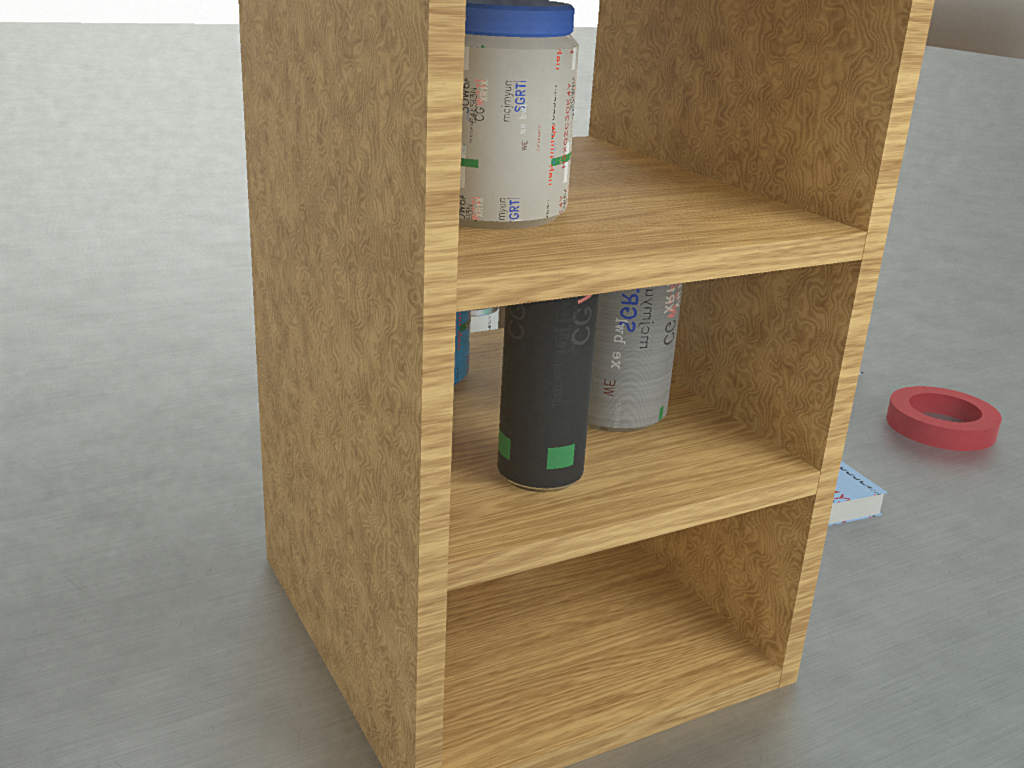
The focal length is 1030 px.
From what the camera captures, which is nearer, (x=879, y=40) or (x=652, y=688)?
(x=879, y=40)

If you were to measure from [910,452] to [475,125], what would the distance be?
731mm

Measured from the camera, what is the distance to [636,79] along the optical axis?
2.508 ft

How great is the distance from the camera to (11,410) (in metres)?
1.060

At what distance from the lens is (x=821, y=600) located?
2.706ft

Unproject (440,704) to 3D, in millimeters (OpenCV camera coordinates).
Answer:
(-40, 178, 572)

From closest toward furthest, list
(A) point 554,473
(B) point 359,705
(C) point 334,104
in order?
(C) point 334,104 < (A) point 554,473 < (B) point 359,705

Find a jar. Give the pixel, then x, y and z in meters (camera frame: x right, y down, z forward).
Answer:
[517,112], at (0.003, -0.139, 0.527)

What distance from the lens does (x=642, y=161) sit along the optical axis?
748 mm

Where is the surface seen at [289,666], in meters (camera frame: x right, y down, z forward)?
(-0.155, 0.197, 0.719)

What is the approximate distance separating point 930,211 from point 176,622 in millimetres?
1821

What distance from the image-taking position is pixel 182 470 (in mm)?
964

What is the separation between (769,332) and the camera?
2.224 feet

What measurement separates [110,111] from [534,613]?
235.1cm

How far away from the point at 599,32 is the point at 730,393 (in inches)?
11.85

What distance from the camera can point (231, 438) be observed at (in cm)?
102.9

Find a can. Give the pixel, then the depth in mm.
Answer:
(546, 391), 581 mm

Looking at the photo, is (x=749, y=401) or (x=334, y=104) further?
(x=749, y=401)

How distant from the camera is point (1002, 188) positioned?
2357 mm
